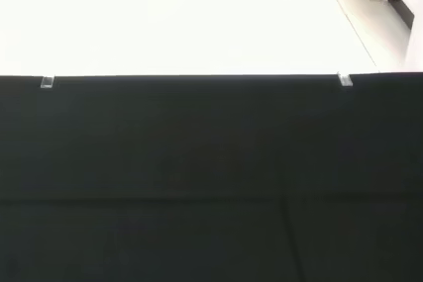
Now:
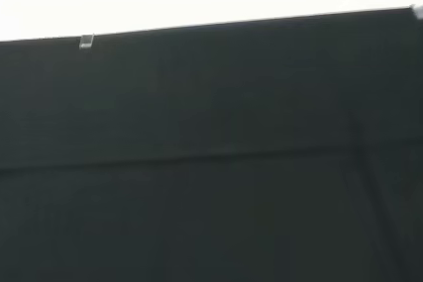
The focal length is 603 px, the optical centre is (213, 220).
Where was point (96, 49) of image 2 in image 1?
[56, 91]
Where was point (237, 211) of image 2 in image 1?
[176, 247]
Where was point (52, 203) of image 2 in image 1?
[12, 231]
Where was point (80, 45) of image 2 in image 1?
[41, 85]
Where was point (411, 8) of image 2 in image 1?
[338, 75]
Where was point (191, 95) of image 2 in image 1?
[142, 140]
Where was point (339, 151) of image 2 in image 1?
[266, 200]
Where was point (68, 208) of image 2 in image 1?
[26, 237]
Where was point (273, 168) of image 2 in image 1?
[210, 212]
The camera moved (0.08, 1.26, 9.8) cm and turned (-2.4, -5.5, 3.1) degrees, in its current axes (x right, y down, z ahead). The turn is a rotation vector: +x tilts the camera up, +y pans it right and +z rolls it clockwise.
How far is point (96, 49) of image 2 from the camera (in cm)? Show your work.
Match in image 1: (56, 91)
Lens distortion: small
With the camera's turn undone = (56, 91) rotated by (2.4, 5.5, -3.1) degrees = (108, 74)
Disparity in y = 74 − 49 = 25 px
Pixels from centre = 74 − 220 = -146 px
Depth = (focal length × move down − pixels from centre × move ahead) / disparity = (603 × 1.26 − (-146) × 9.8) / 25 = (759.78 − (-1430.8)) / 25 = 2190.58 / 25 = 87.6 cm
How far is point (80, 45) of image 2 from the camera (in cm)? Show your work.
Match in image 1: (41, 85)
Lens distortion: small
With the camera's turn undone = (41, 85) rotated by (2.4, 5.5, -3.1) degrees = (93, 70)
Disparity in y = 70 − 45 = 25 px
Pixels from centre = 70 − 220 = -150 px
Depth = (focal length × move down − pixels from centre × move ahead) / disparity = (603 × 1.26 − (-150) × 9.8) / 25 = (759.78 − (-1470)) / 25 = 2229.78 / 25 = 89.2 cm
